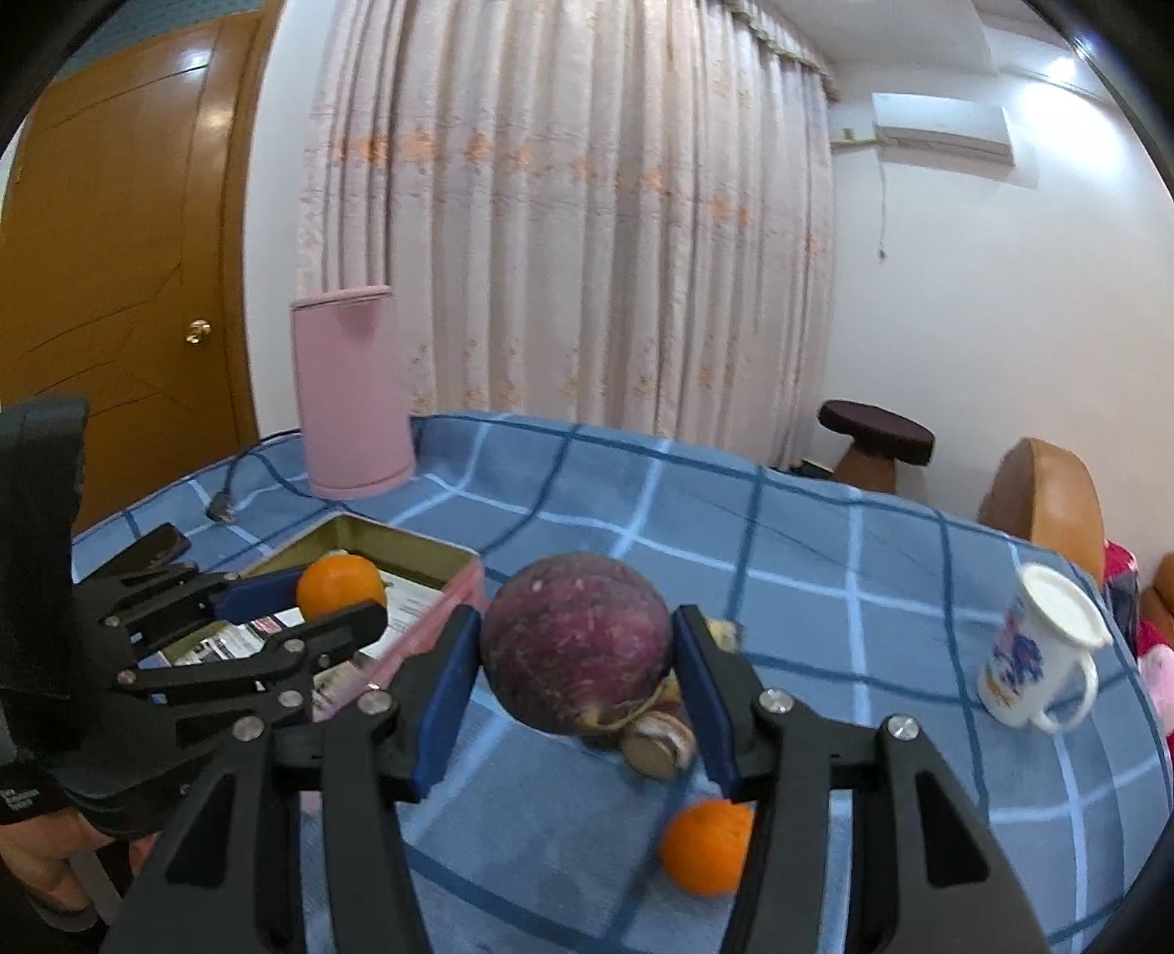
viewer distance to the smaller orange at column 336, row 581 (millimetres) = 158
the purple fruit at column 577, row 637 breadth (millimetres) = 46
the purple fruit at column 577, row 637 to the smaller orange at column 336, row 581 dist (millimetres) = 113
